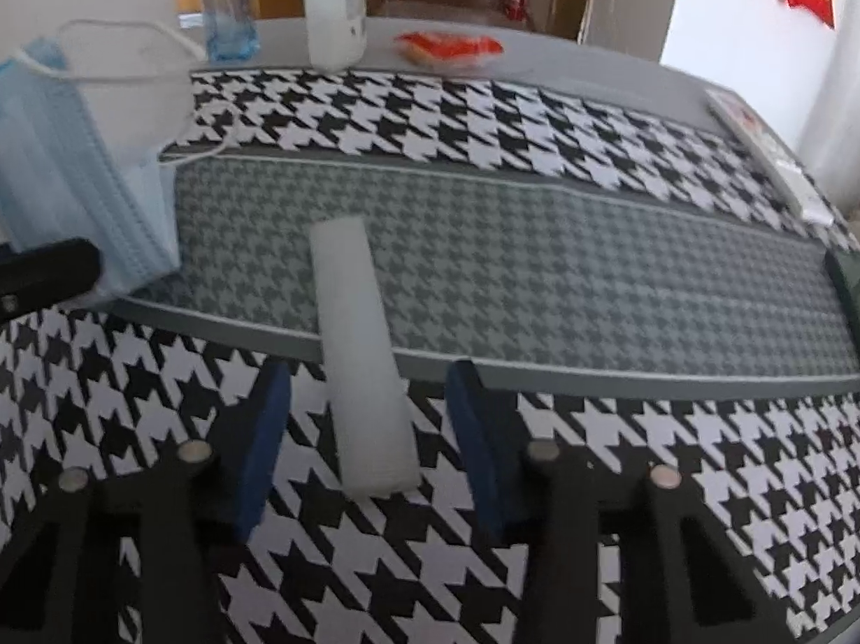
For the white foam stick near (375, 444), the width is 0.022 metres.
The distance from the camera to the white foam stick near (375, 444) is 0.112 metres.
